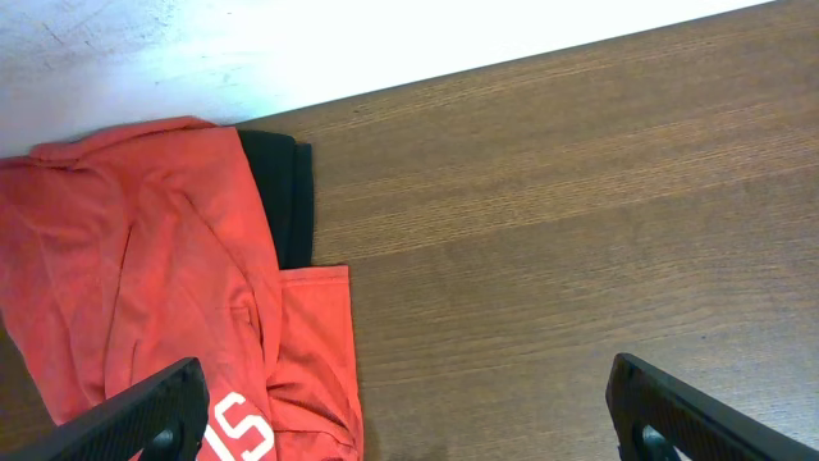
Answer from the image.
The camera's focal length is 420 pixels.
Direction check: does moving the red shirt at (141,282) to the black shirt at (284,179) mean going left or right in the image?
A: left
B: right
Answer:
B
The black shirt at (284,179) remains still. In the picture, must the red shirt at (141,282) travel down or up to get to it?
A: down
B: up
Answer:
B
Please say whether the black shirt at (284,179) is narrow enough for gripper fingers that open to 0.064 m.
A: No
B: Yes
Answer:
B
